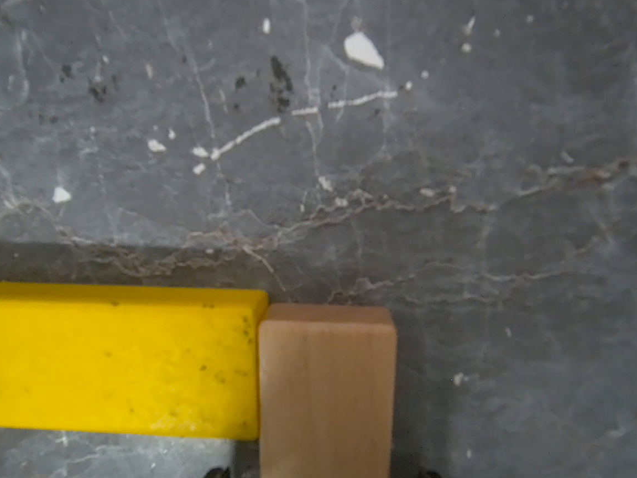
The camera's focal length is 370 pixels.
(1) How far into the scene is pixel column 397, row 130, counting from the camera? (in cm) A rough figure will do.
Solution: 8
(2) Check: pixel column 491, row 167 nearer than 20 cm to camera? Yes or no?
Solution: yes
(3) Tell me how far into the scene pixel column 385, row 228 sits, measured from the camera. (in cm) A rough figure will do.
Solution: 9
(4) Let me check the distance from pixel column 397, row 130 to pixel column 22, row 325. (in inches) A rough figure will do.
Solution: 4
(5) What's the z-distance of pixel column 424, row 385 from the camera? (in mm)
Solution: 89
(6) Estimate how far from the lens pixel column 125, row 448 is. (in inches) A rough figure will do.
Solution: 4
